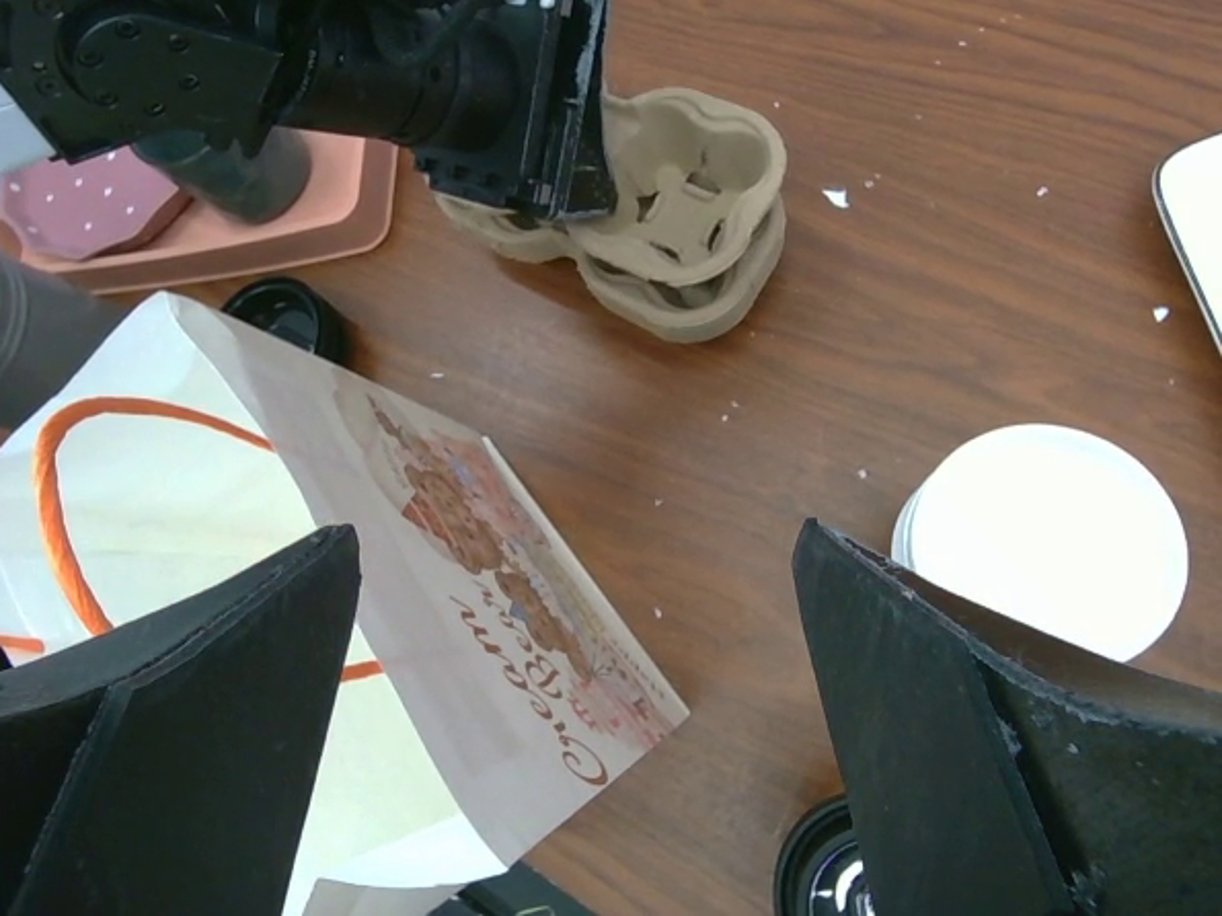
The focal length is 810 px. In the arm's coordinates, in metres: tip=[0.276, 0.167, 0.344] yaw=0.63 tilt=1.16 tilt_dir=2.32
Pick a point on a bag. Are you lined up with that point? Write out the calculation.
Bag: at (498, 695)
Going straight down, the gripper lands at: (737, 617)
Error right in the image ≈ -0.061 m
Error up in the image ≈ -0.034 m
Image right, in the arm's axes = (cos(yaw), sin(yaw)) = (cos(0.63), sin(0.63)) = (0.808, 0.589)
Image up, in the arm's axes = (-sin(yaw), cos(yaw)) = (-0.589, 0.808)
Move = error right * image right + error up * image up = -0.061 * (0.808, 0.589) + (-0.034) * (-0.589, 0.808) = (-0.029, -0.063) m
Goal = tip + move = (0.276, 0.167) + (-0.029, -0.063) = (0.247, 0.104) m
Distance to move = sqrt((-0.029)^2 + (-0.063)^2) = 0.069 m
Lined up (within 0.02 m)? 0.069 >= 0.02, so no
